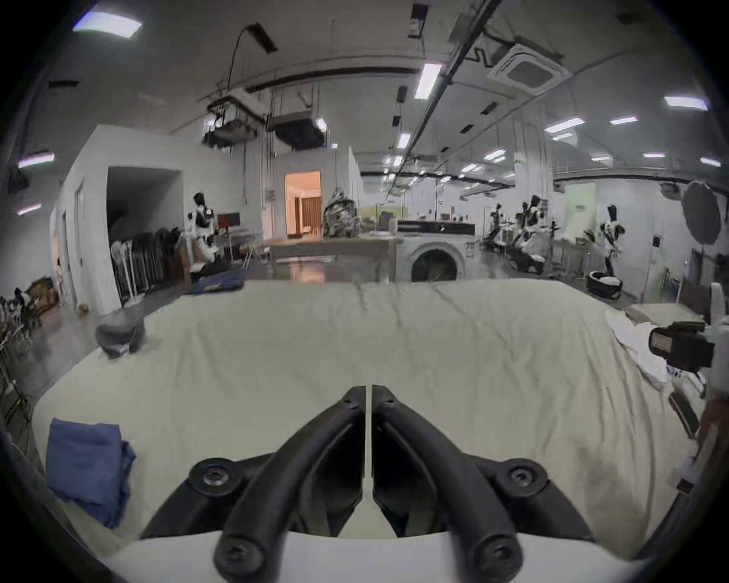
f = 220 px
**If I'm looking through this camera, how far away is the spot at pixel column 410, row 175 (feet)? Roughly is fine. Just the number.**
23

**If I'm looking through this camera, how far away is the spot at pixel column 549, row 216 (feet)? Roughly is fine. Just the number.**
15

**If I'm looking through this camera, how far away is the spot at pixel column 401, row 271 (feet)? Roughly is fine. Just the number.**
5

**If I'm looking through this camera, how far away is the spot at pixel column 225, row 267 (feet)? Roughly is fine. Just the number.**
10

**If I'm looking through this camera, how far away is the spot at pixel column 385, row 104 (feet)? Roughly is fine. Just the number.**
18

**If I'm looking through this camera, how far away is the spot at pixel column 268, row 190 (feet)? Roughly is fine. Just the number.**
18

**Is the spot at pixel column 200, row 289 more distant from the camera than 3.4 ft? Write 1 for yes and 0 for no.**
0

